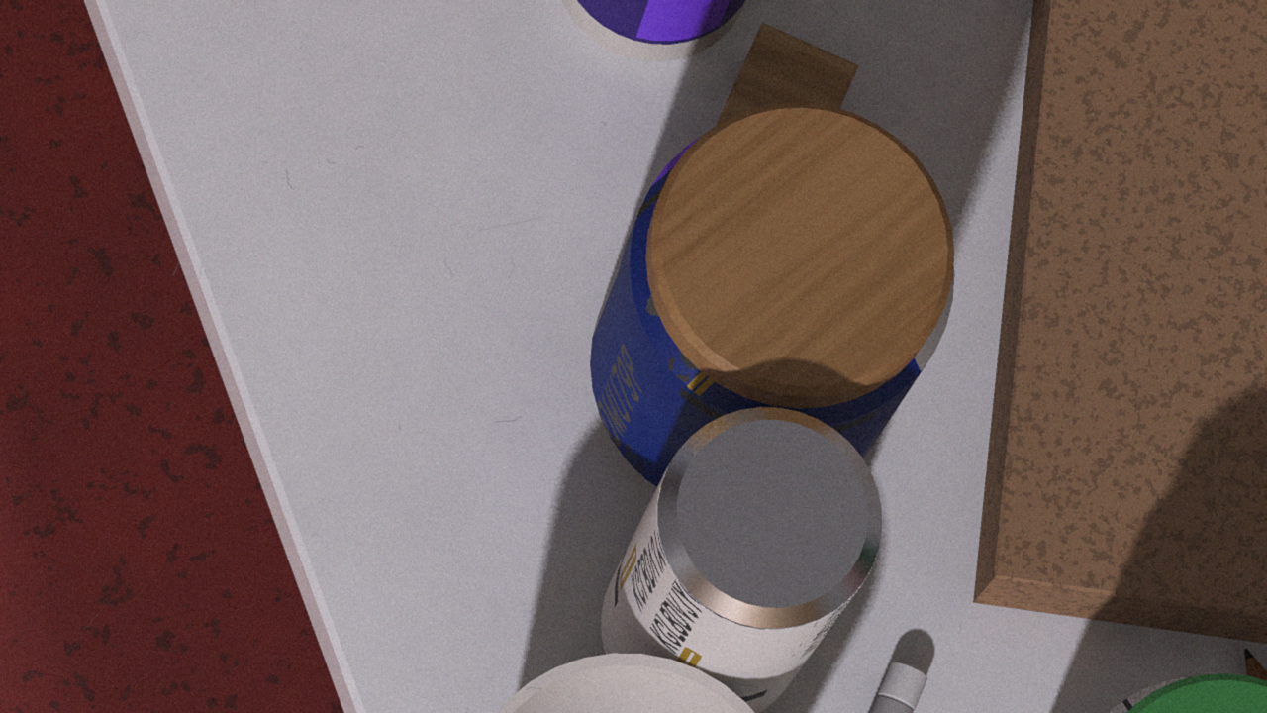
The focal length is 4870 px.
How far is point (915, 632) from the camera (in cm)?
126.7
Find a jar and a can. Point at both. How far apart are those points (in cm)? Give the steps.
Jar: at (774, 283), depth ≈ 116.2 cm
Can: at (747, 552), depth ≈ 112.9 cm
Offset across the image ≈ 6.3 cm
Depth offset = 116.2 - 112.9 = 3.3 cm
Distance = sqrt(offset across the image^2 + depth offset^2) = sqrt(6.3^2 + 3.3^2) = 7.1 cm
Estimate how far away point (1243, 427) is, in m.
1.259
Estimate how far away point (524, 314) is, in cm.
127.8
